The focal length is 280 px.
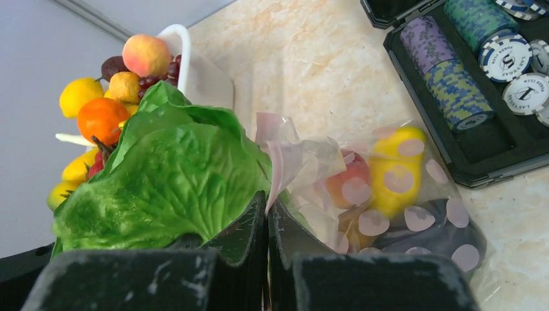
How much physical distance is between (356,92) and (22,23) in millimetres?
771

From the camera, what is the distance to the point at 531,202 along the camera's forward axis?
27.1 centimetres

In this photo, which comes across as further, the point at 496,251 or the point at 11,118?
the point at 11,118

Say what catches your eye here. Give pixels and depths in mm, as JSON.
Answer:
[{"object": "yellow fruit", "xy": [395, 172], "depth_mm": 284}, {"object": "bag", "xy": [388, 194], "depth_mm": 271}]

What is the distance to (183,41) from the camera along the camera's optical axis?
44.7 centimetres

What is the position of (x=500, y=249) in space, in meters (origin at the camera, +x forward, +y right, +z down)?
(0.275, 0.225, 0.091)

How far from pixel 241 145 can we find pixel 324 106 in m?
0.31

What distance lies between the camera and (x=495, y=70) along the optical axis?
270 mm

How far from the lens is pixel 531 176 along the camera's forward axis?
0.28 metres

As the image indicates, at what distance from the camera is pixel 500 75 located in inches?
10.66

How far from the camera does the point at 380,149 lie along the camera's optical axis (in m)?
0.31

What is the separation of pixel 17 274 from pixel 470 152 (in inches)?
14.56

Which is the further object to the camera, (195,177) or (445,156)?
(445,156)

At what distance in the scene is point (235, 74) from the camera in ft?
1.92

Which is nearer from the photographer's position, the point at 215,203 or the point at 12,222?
the point at 215,203

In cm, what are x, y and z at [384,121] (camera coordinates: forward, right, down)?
(37.6, 14.9, -4.8)

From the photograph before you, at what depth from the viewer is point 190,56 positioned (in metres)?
0.43

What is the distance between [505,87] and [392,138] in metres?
0.12
